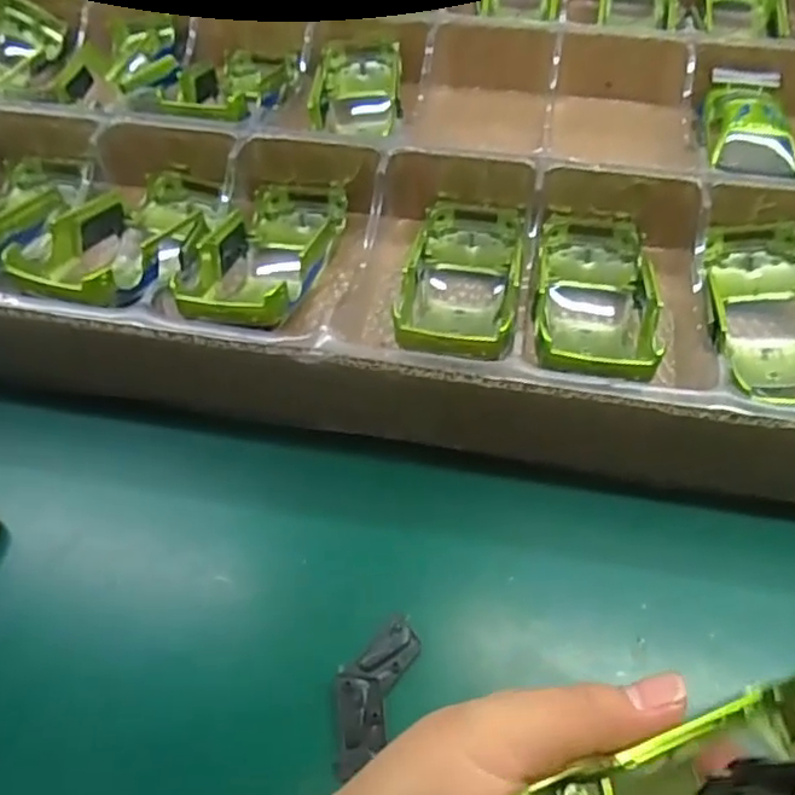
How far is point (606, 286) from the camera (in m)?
0.328
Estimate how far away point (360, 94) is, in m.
0.458
